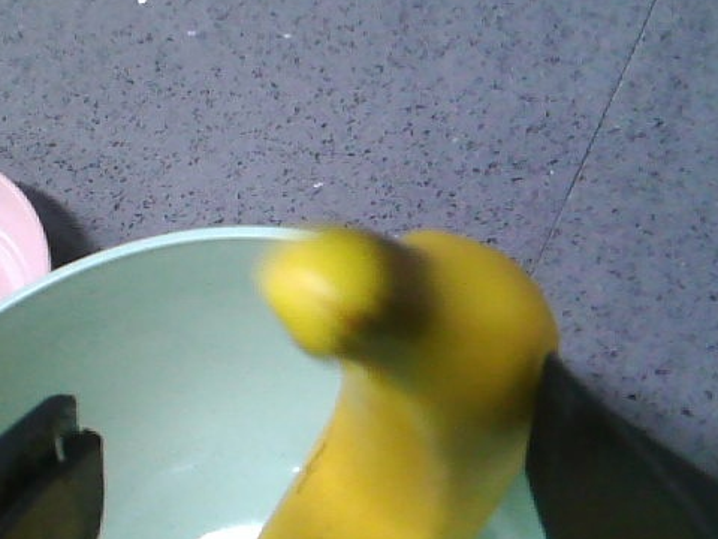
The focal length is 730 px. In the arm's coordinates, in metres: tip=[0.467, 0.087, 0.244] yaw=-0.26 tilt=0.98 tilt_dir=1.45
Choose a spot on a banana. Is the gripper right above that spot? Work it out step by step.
Banana: pixel (440, 333)
Spot straight below the gripper: (349, 504)
Offset right in the picture ≈ 0.021 m
Offset up in the picture ≈ 0.013 m
Picture right, in the arm's axes = (cos(yaw), sin(yaw)) = (cos(-0.26), sin(-0.26)) = (0.966, -0.257)
Picture up, in the arm's axes = (-sin(yaw), cos(yaw)) = (0.257, 0.966)
Move = offset right * picture right + offset up * picture up = 0.021 * (0.966, -0.257) + 0.013 * (0.257, 0.966) = (0.024, 0.007) m
New position = tip + move = (0.467, 0.087) + (0.024, 0.007) = (0.491, 0.094) m
Length of the move = sqrt(0.024^2 + 0.007^2) = 0.025 m
Lined up (within 0.02 m)? 0.025 >= 0.02, so no
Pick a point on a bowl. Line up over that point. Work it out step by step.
Bowl: pixel (154, 330)
Spot straight below the gripper: (349, 504)
Offset right in the picture ≈ -0.058 m
Offset up in the picture ≈ 0.059 m
Picture right, in the arm's axes = (cos(yaw), sin(yaw)) = (cos(-0.26), sin(-0.26)) = (0.966, -0.257)
Picture up, in the arm's axes = (-sin(yaw), cos(yaw)) = (0.257, 0.966)
Move = offset right * picture right + offset up * picture up = -0.058 * (0.966, -0.257) + 0.059 * (0.257, 0.966) = (-0.041, 0.072) m
New position = tip + move = (0.467, 0.087) + (-0.041, 0.072) = (0.426, 0.159) m
Length of the move = sqrt((-0.041)^2 + 0.072^2) = 0.083 m
Already lined up (within 0.02 m)? 0.083 >= 0.02, so no
